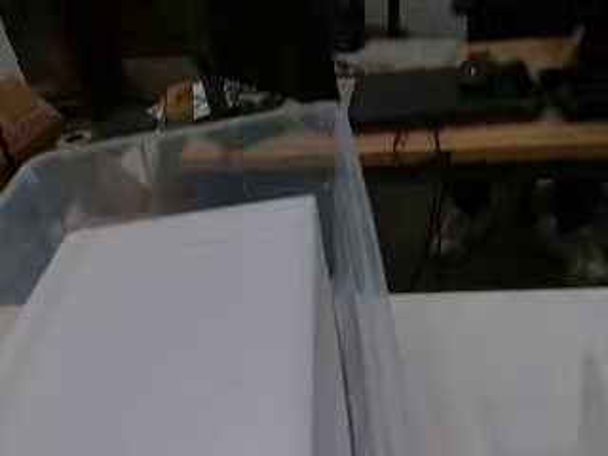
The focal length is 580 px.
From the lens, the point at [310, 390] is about 315 millimetres away.
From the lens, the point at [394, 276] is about 1992 millimetres away.
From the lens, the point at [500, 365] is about 529 millimetres away.
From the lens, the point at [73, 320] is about 388 millimetres away.
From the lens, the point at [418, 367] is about 539 millimetres away.
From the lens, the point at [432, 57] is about 1400 millimetres away.
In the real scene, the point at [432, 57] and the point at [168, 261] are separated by 1138 millimetres, point to point.
